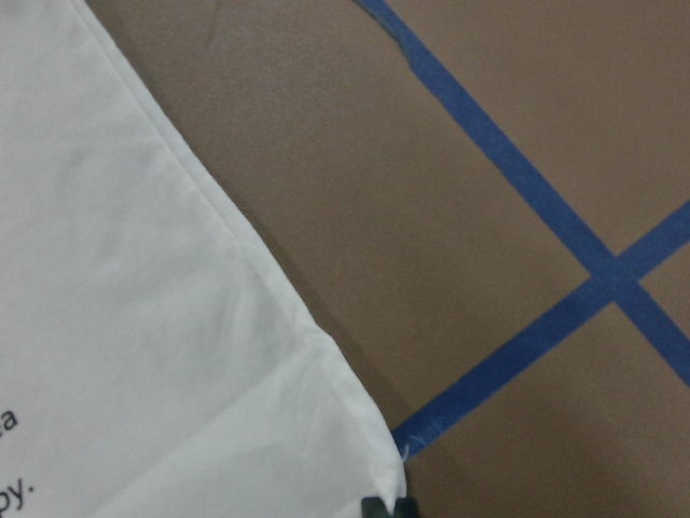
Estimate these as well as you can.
camera to the spot at (35,120) distance pls
In m, please. A rough figure will do. Digits only.
=> 0.20
Say the depth of the spot at (443,69). In m, please. A rough figure will do. Digits only.
=> 0.18
Does the gap between the lens and the spot at (154,186) exceed 0.3 meters? Answer yes or no.
=> no
What depth would a depth sensor at the camera report for the spot at (590,494) in m? A rough figure will do. Digits only.
=> 0.15
Report the depth value at the spot at (66,297). In m, please. A rough figure will do. Digits only.
=> 0.18
